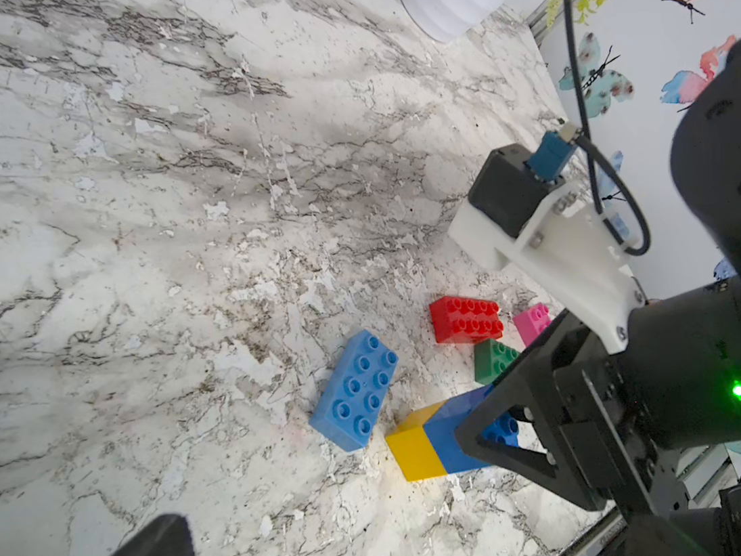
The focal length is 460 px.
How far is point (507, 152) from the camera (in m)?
0.19
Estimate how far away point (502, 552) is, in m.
0.33
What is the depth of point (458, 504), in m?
0.32
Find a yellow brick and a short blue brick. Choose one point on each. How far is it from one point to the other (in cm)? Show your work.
Yellow brick: pixel (411, 446), depth: about 28.3 cm
Short blue brick: pixel (352, 398), depth: about 27.2 cm
Difference in the image plane: about 4.6 cm
Depth difference = 28.3 - 27.2 = 1.1 cm
Distance = sqrt(difference in the image plane^2 + depth difference^2) = sqrt(4.6^2 + 1.1^2) = 4.7 cm
